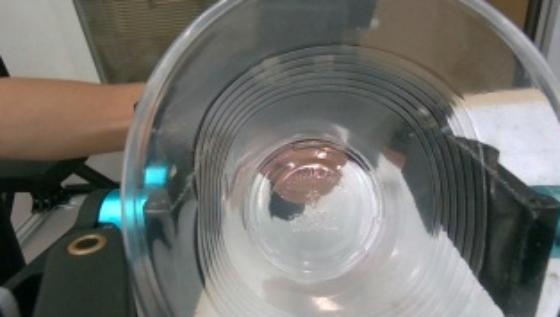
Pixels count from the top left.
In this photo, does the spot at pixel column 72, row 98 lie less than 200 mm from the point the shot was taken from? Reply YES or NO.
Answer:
NO.
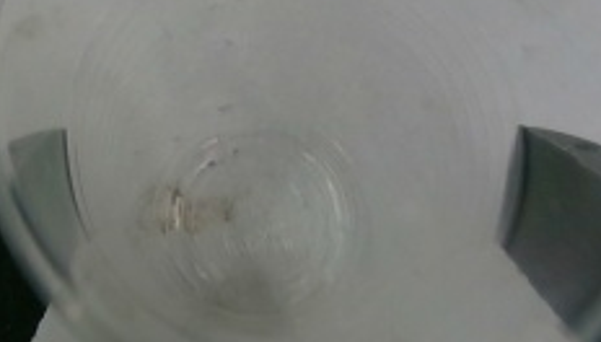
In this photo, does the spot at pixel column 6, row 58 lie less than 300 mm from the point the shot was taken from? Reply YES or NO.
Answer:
YES.
